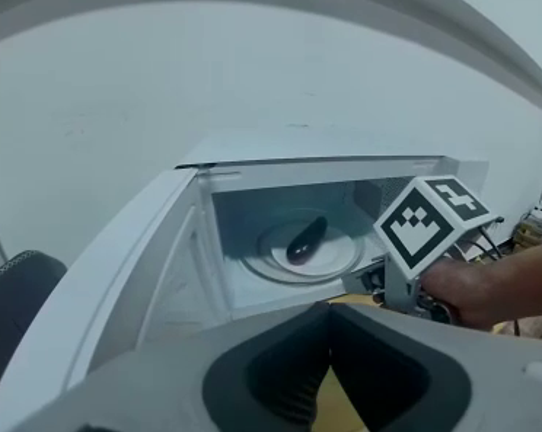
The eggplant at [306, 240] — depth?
38.9 centimetres.

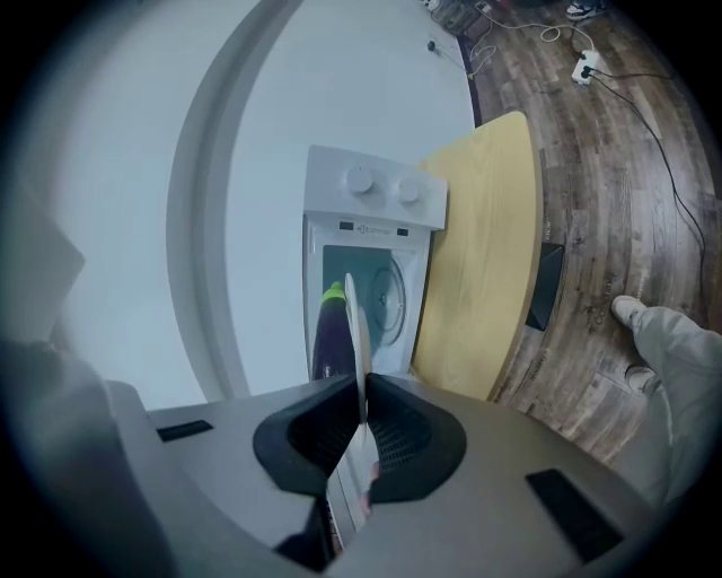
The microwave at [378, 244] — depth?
28.7 centimetres.

